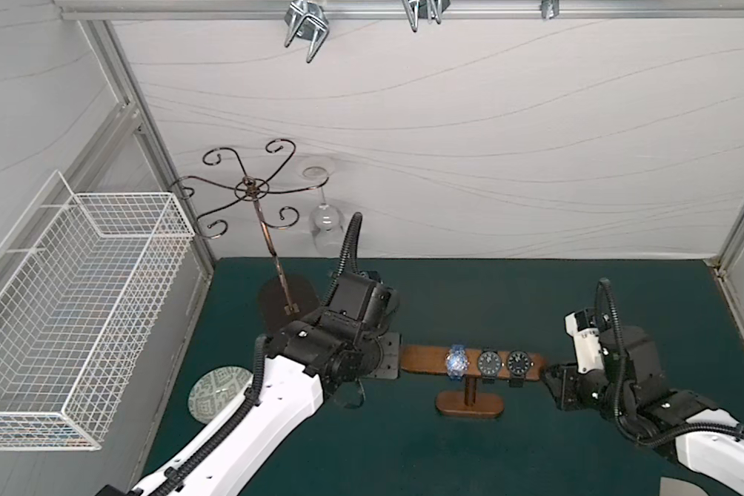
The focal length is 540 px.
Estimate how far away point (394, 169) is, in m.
1.127
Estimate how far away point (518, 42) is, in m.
0.882
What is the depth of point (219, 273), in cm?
123.1
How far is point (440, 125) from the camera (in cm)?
97.5
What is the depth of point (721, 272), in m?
1.262
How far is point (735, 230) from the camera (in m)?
1.188
